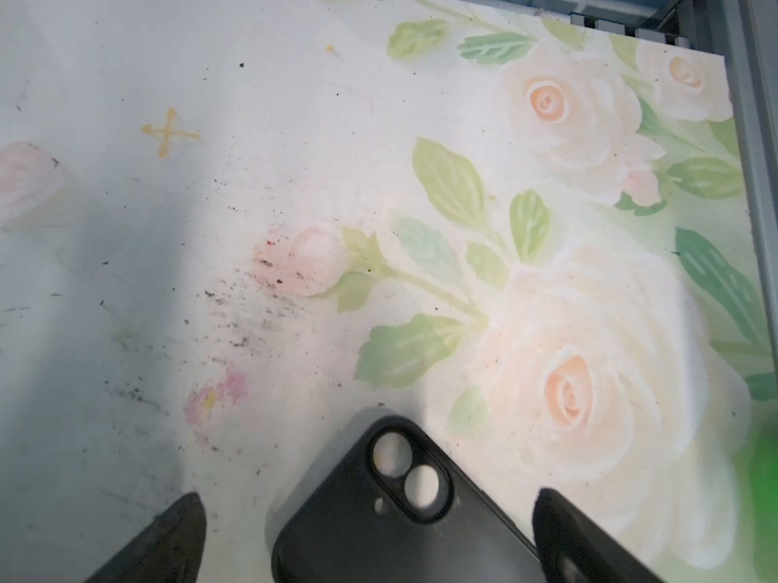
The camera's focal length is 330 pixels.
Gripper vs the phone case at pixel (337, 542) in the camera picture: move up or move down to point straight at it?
down

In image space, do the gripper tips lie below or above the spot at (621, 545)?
above

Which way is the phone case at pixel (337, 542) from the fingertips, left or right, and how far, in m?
left 0.010 m

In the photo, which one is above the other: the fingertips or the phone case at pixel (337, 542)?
the fingertips

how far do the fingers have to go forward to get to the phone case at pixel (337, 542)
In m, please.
approx. 0.017 m

